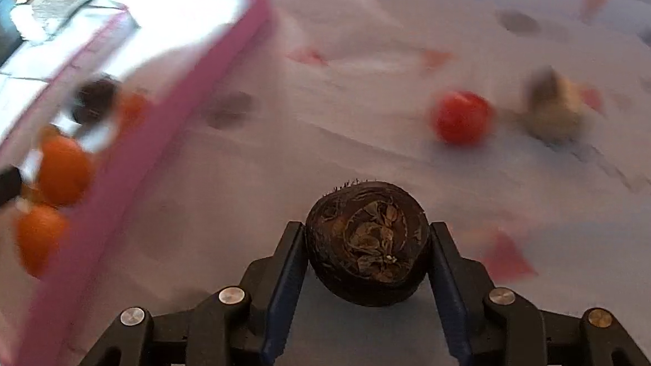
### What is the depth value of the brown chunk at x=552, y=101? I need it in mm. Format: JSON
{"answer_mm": 149}

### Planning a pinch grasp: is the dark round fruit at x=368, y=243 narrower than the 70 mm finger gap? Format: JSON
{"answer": true}

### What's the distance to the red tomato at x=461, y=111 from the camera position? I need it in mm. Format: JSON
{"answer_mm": 154}

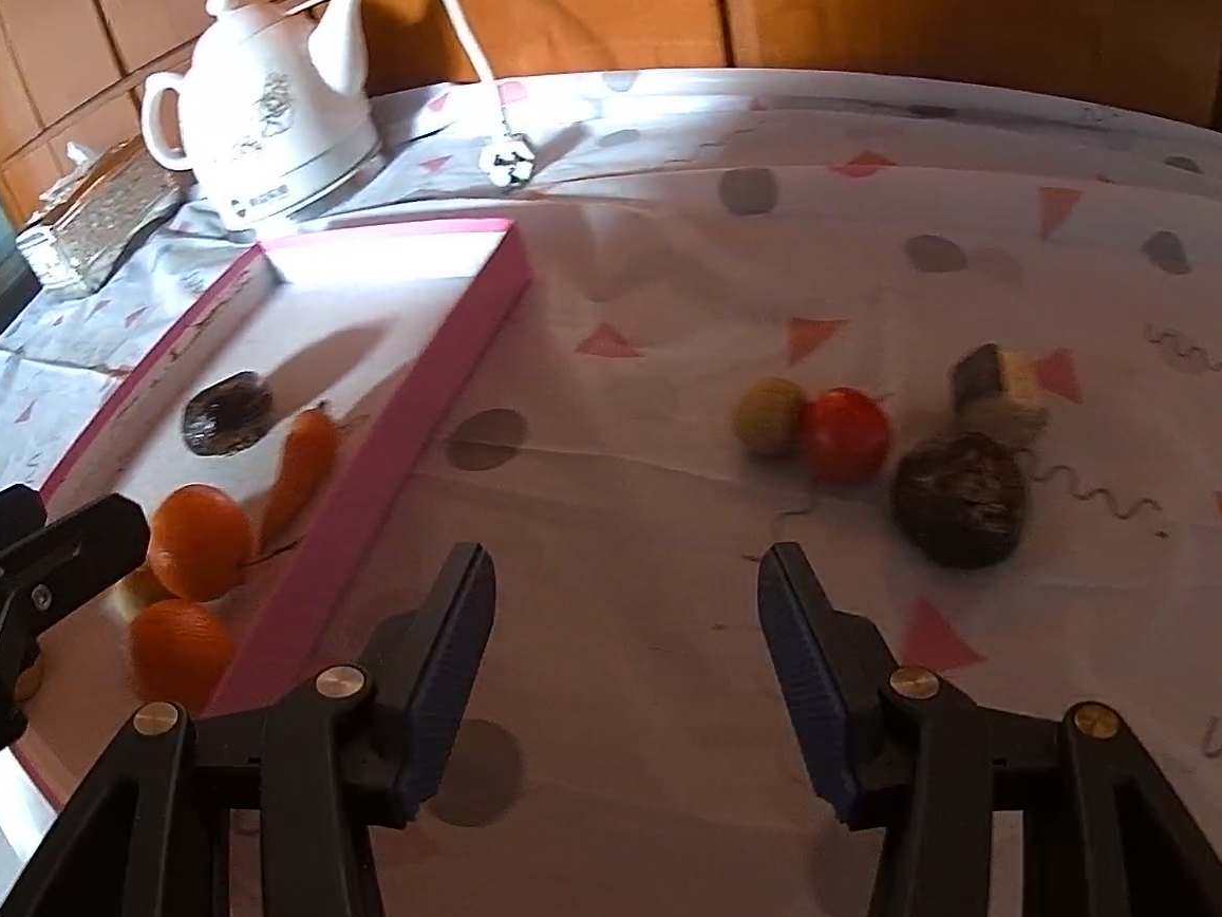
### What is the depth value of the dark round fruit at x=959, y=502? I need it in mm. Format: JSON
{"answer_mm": 164}

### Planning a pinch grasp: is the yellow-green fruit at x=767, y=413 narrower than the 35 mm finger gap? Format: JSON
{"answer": true}

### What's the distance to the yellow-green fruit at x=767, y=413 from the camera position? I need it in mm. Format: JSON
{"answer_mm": 201}

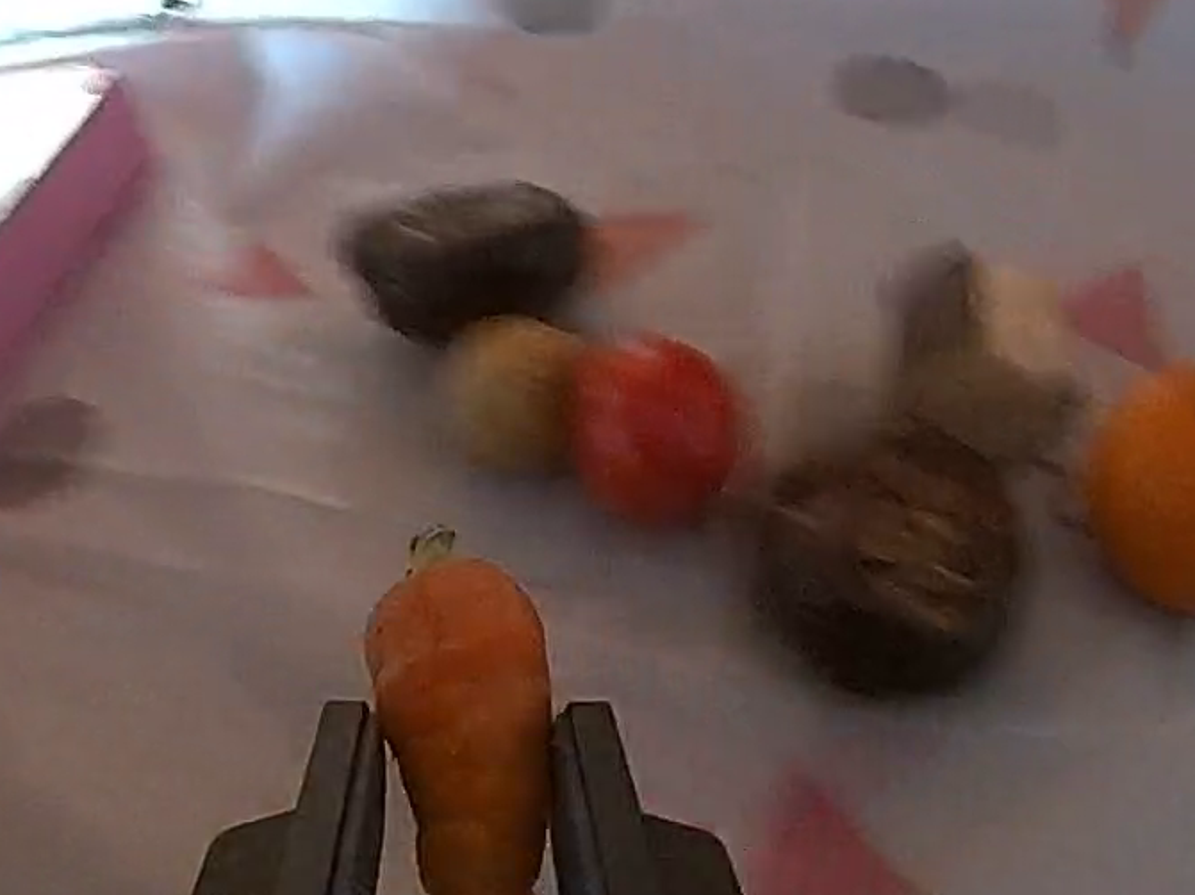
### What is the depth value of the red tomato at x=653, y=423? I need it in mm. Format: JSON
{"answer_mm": 169}

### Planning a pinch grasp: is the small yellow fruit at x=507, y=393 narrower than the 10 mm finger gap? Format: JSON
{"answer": false}

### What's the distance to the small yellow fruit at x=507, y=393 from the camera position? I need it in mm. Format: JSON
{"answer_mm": 180}

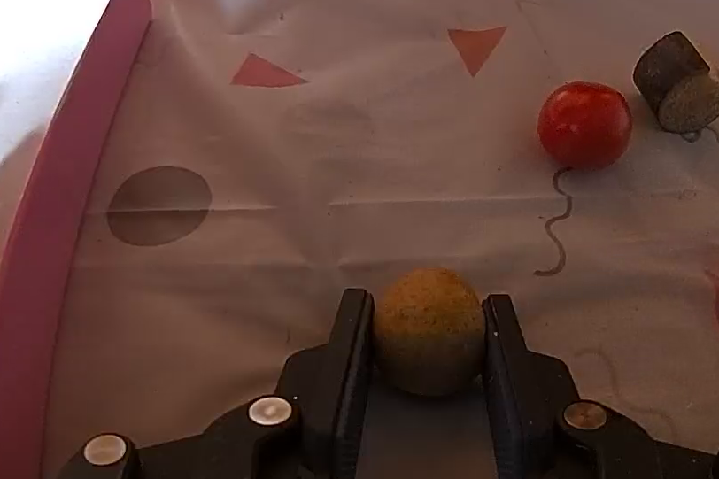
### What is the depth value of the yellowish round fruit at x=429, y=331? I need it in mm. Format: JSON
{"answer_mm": 104}

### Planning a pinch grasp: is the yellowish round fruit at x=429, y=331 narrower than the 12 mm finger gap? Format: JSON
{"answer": false}

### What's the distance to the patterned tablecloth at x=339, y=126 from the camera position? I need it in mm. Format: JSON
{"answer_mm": 166}

